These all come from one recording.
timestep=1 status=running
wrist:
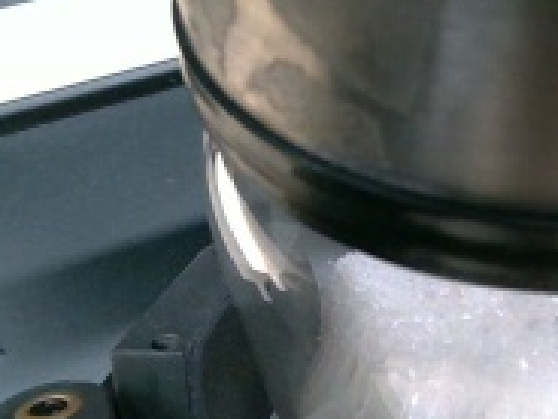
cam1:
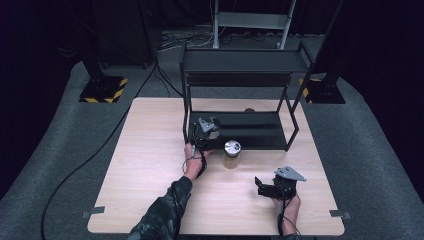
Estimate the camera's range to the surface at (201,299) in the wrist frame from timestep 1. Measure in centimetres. 8.5
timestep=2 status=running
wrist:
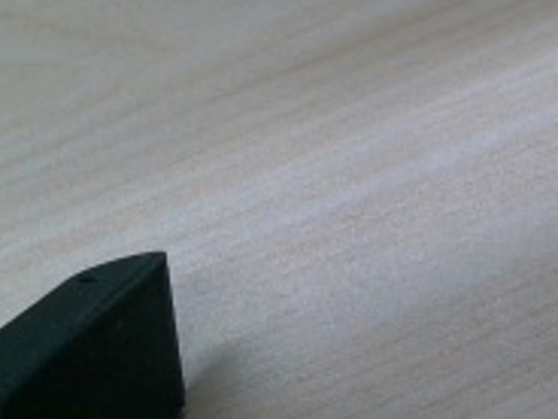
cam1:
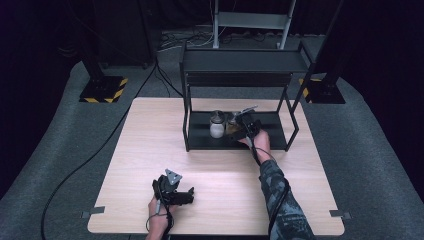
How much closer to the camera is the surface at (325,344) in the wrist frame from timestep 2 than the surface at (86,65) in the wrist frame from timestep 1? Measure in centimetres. 15.6
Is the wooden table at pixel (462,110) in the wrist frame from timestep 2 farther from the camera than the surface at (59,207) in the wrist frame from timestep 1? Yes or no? No
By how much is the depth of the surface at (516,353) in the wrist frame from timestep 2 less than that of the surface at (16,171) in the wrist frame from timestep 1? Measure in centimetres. 9.9
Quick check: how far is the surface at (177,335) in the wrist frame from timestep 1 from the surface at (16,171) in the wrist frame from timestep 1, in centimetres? 16.4
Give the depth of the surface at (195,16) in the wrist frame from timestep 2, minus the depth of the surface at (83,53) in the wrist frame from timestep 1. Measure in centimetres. -11.0
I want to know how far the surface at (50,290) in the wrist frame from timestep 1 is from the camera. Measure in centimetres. 18.8
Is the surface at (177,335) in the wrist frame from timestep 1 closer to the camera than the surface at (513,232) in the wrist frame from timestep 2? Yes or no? Yes
